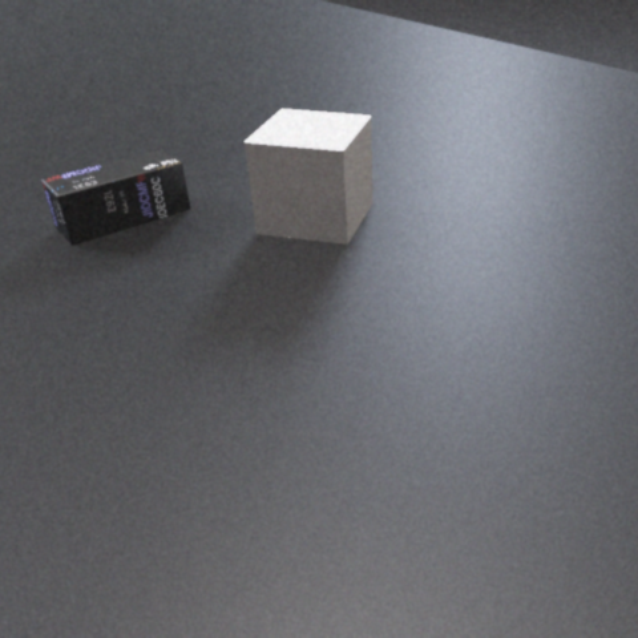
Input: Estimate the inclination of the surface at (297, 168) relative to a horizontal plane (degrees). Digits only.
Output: 90
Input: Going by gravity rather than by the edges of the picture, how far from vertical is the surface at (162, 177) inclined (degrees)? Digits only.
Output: 0
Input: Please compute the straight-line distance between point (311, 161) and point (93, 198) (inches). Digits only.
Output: 5.2
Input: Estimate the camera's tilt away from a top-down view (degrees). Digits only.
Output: 56
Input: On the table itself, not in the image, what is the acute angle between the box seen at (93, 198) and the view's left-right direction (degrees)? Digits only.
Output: 34
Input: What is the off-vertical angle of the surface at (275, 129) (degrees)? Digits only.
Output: 90
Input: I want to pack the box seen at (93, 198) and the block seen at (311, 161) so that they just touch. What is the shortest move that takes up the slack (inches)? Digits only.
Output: 2.1
